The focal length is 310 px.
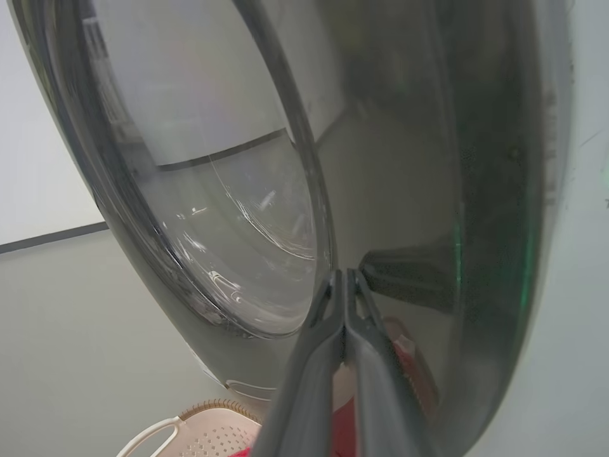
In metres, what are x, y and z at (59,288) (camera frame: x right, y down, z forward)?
(-0.818, 0.201, 1.088)

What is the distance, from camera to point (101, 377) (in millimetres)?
681

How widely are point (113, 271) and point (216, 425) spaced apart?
915 mm

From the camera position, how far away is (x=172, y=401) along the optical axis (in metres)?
0.589

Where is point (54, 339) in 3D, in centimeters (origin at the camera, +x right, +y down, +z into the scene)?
(-65.1, 28.9, 84.3)

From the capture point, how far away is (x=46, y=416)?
24.07 inches

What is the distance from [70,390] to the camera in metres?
0.666

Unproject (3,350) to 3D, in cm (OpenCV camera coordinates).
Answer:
(-78.0, 31.7, 83.2)

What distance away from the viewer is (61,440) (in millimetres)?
558

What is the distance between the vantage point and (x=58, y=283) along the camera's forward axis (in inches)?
44.21

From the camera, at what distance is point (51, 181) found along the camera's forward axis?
136.5 cm

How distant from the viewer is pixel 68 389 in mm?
667

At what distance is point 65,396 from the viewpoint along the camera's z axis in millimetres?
654
